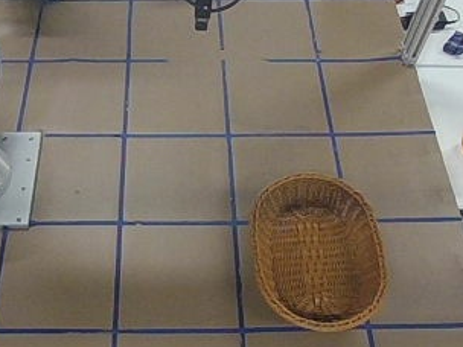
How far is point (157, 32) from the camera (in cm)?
147.0
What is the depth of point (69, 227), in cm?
117.7
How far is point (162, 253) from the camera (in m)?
1.145
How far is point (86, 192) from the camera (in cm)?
122.3
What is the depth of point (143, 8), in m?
1.517
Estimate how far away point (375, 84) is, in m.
1.377
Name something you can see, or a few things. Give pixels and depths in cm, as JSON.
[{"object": "dark blue checkered pouch", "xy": [457, 43], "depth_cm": 152.4}]
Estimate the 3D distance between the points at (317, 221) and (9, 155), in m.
0.685
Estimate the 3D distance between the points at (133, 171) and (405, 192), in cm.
59.8
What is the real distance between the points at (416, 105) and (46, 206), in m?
0.906
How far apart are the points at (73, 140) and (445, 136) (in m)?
0.915
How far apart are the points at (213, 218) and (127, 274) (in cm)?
22.4
